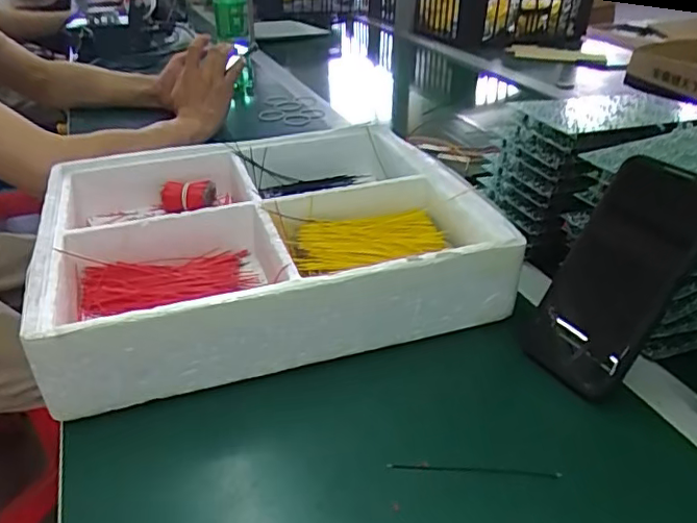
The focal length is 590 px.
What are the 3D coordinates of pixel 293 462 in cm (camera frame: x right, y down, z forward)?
(-3.7, 13.3, 39.3)

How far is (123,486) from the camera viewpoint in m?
0.380

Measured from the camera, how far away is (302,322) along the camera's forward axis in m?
0.439

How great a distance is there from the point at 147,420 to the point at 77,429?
0.158 feet

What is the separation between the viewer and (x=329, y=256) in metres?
0.521

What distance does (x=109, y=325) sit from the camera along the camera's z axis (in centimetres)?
38.9

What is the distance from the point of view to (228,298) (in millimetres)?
412

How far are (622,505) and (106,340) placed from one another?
34.0cm

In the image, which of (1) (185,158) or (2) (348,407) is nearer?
(2) (348,407)

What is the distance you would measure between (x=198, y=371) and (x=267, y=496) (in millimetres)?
110

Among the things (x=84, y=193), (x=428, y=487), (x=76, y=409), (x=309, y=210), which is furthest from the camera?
(x=84, y=193)

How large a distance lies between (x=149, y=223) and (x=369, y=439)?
278 mm

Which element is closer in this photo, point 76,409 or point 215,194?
point 76,409

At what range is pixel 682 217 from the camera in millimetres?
403

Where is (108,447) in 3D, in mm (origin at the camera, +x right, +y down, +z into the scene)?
(-167, 130, 408)

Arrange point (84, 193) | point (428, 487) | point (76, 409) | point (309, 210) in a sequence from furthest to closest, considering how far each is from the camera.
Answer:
point (84, 193), point (309, 210), point (76, 409), point (428, 487)

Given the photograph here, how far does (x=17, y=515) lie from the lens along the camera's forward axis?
100.4 centimetres

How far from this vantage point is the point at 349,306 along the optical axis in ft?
1.460

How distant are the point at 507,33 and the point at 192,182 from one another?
3.525 ft

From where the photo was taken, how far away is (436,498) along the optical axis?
14.41 inches

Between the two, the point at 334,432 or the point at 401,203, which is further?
the point at 401,203

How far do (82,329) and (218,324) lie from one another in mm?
89

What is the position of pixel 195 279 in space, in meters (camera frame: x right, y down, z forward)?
(-0.138, 0.016, 0.529)
